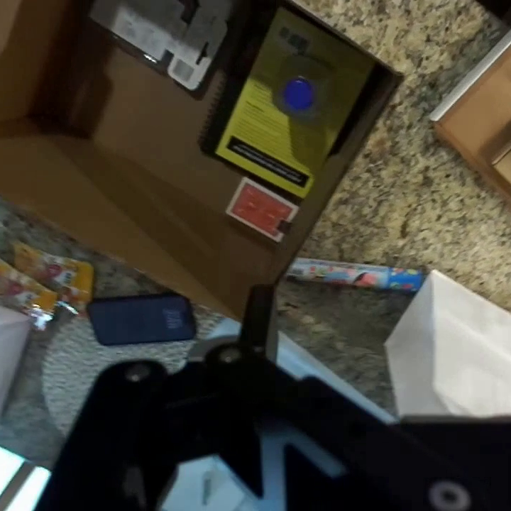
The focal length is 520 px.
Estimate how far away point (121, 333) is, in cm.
74.8
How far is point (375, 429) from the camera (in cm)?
8.7
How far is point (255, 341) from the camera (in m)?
0.127
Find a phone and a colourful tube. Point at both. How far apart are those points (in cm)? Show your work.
Phone: pixel (148, 318), depth ~ 73.6 cm
Colourful tube: pixel (312, 270), depth ~ 79.9 cm
Offset in the image plane ~ 24.0 cm
Depth offset = 79.9 - 73.6 = 6.3 cm
Straight-line distance = sqrt(offset in the image plane**2 + depth offset**2) = sqrt(24.0**2 + 6.3**2) = 24.8 cm
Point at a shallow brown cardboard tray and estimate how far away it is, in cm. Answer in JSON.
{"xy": [54, 119], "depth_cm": 73.9}
